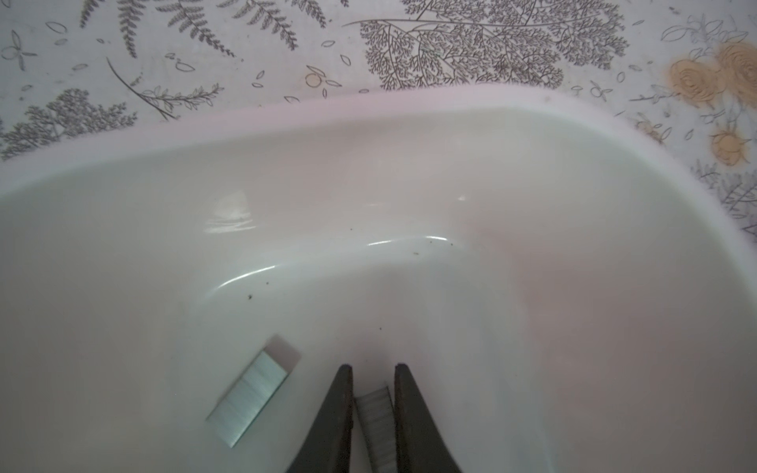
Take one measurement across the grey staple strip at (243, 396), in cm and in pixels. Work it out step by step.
True size ~ 1.2 cm
Edges: (232, 387), (261, 410)
Size in the image = sqrt((261 - 232)**2 + (410 - 387)**2) = 37 px
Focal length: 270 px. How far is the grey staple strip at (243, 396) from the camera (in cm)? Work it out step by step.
Depth = focal length * true size / size in the image = 270 * 1.2 / 37 = 8.8 cm
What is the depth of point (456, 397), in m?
0.101
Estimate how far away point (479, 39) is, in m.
0.143
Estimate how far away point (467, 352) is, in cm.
10.4
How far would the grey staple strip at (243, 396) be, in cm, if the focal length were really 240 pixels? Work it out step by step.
Depth = focal length * true size / size in the image = 240 * 1.2 / 37 = 7.8 cm
